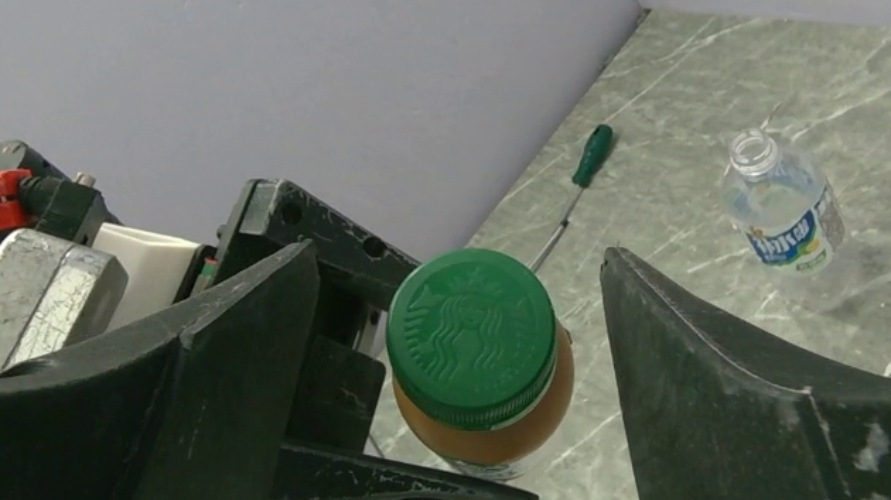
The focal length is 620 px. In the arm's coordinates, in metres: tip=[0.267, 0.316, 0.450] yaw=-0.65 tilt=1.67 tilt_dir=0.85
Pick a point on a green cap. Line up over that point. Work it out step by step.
Green cap: pixel (471, 324)
Spot straight below the gripper: below the picture
Offset right in the picture ≈ 0.004 m
Offset up in the picture ≈ -0.020 m (as if seen from straight overhead; perspective puts the point's pixel above the landing spot)
Picture right, in the arm's axes = (cos(yaw), sin(yaw)) = (cos(-0.65), sin(-0.65)) = (0.796, -0.605)
Picture up, in the arm's axes = (-sin(yaw), cos(yaw)) = (0.605, 0.796)
Move = offset right × picture right + offset up × picture up = 0.004 × (0.796, -0.605) + (-0.020) × (0.605, 0.796) = (-0.009, -0.018) m
Target = tip + move = (0.267, 0.316) + (-0.009, -0.018) = (0.258, 0.298) m
Distance to move = √((-0.009)² + (-0.018)²) = 0.02012 m
Already lined up (within 0.02 m)? 0.02012 ≥ 0.02, so no
